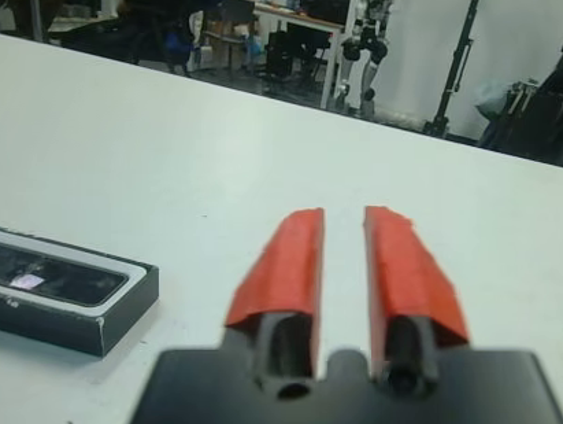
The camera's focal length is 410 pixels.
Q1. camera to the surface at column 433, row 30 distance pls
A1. around 272.7 cm

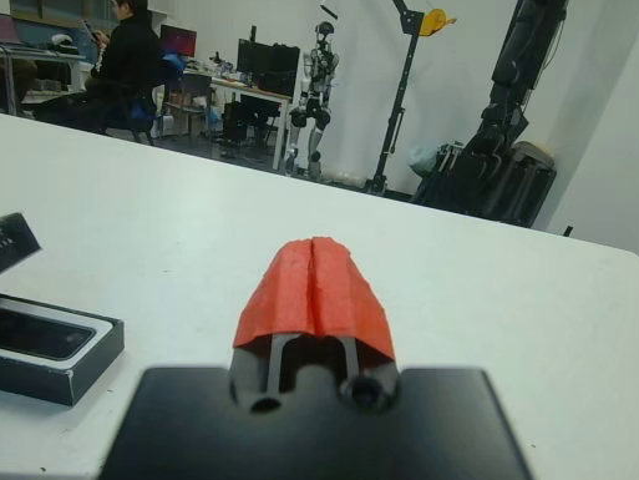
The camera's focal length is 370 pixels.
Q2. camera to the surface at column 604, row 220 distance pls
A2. around 225.9 cm

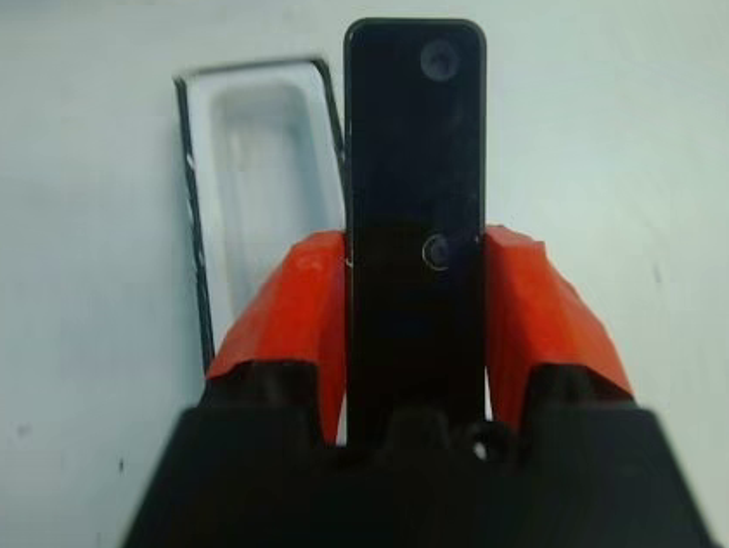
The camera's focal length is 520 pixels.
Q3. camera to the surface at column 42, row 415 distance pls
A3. around 16.6 cm

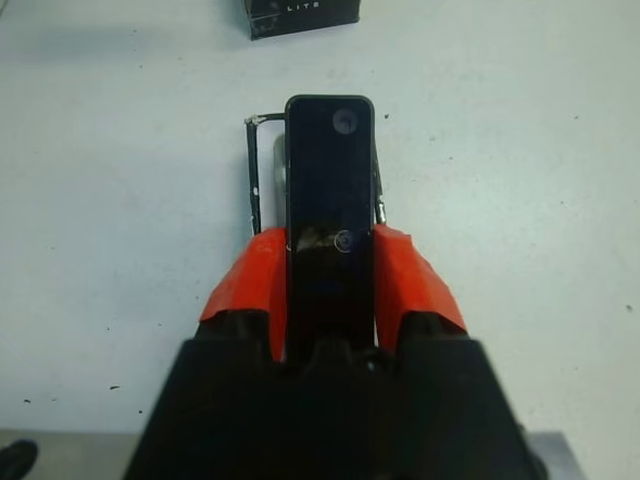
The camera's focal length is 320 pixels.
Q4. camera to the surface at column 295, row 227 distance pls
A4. around 10.9 cm

